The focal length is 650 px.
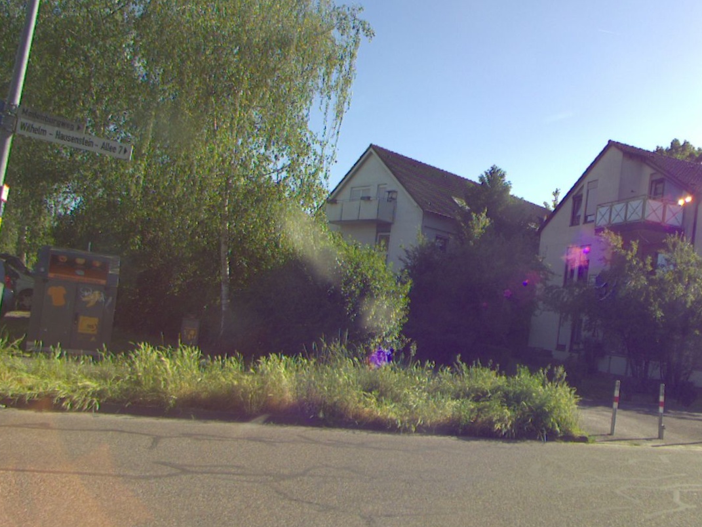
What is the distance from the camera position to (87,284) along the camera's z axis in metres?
11.8

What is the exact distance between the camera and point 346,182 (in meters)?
40.5

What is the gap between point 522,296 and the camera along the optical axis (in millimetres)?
21205

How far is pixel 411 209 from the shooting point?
35.5m

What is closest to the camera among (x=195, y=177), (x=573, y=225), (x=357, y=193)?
(x=195, y=177)

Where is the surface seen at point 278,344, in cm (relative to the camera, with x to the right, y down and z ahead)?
(-149, 165, 1384)

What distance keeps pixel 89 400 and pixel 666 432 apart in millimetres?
9806

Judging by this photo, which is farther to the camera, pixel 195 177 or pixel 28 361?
pixel 195 177

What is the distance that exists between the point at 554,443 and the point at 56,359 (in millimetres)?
8262

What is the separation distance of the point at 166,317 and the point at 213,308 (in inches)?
62.9

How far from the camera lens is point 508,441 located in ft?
30.5

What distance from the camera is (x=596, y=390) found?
18692 millimetres

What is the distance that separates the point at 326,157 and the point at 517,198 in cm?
2222

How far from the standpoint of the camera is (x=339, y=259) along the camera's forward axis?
1415cm

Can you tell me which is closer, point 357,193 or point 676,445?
point 676,445

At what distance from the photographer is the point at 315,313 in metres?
13.8

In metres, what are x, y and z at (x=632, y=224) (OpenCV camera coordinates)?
(11.56, -1.62, 25.53)

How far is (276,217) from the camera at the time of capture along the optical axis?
13.8 metres

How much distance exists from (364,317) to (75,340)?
5313 millimetres

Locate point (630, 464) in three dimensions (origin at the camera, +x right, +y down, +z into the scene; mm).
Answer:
(3861, 2658, 8320)

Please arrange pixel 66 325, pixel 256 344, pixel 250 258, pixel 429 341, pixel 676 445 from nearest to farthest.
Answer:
pixel 676 445 → pixel 66 325 → pixel 256 344 → pixel 250 258 → pixel 429 341

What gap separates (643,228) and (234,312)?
1542 centimetres

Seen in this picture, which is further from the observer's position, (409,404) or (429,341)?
(429,341)
